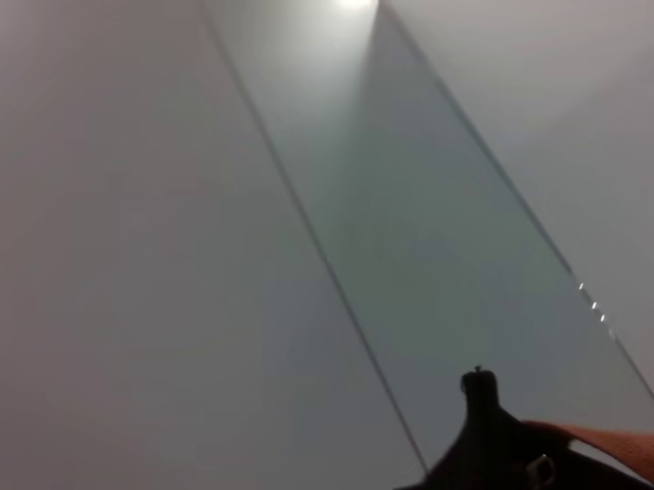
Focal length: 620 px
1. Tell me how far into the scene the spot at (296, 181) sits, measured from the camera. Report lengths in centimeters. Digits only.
72.3
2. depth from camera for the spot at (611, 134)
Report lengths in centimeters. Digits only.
79.8
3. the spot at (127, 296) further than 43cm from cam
Yes.
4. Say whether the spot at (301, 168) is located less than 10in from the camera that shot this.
No.
